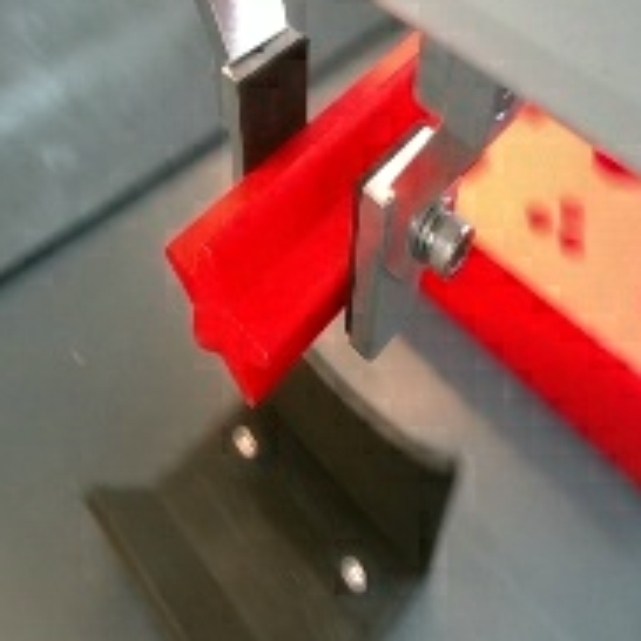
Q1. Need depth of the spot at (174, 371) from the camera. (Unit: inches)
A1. 12.6 inches.

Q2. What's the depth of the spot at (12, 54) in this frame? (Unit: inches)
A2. 14.4 inches.

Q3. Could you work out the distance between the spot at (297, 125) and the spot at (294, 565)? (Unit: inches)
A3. 6.2 inches.

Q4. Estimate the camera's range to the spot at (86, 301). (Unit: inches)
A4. 13.7 inches.

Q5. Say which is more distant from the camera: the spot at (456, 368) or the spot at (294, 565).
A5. The spot at (456, 368).

